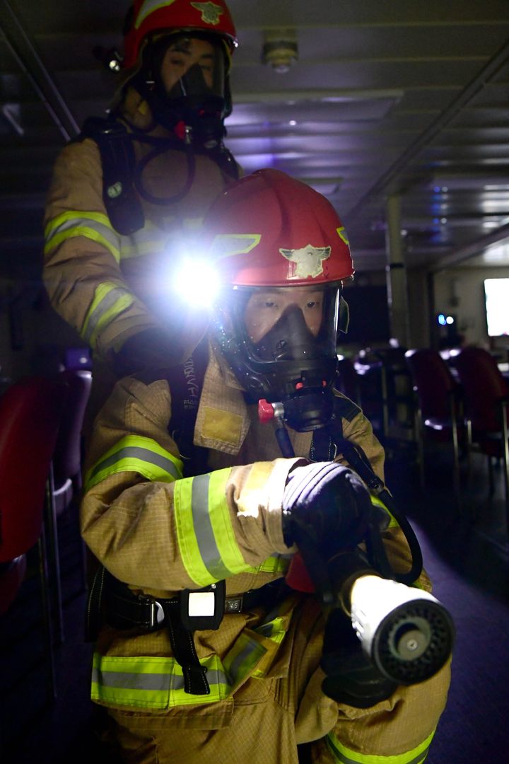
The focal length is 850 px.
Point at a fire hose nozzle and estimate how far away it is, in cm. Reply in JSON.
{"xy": [401, 628], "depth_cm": 86.5}
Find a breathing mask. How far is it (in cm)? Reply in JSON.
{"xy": [284, 353], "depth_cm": 127.1}
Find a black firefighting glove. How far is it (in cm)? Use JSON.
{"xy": [324, 516], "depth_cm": 97.2}
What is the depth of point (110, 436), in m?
1.20
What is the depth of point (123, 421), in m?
1.21
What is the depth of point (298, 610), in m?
1.27
